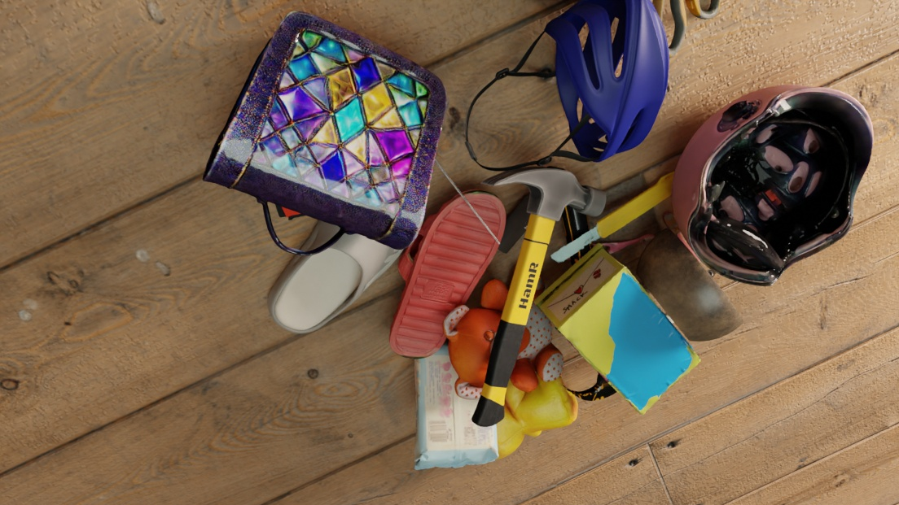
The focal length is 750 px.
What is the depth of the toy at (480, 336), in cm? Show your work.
Endpoints: (445, 318), (560, 376)
Actual size ≈ 16.9 cm
Size in the image = sqrt((560 - 445)^2 + (376 - 318)^2) = 129 px
Distance from the camera = focal length * actual size / size in the image = 750 * 16.9 / 129 = 98.3 cm
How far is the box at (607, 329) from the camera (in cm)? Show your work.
Endpoints: (566, 271), (672, 384)
Actual size ≈ 20.8 cm
Size in the image = sqrt((672 - 566)^2 + (384 - 271)^2) = 155 px
Distance from the camera = focal length * actual size / size in the image = 750 * 20.8 / 155 = 100.6 cm
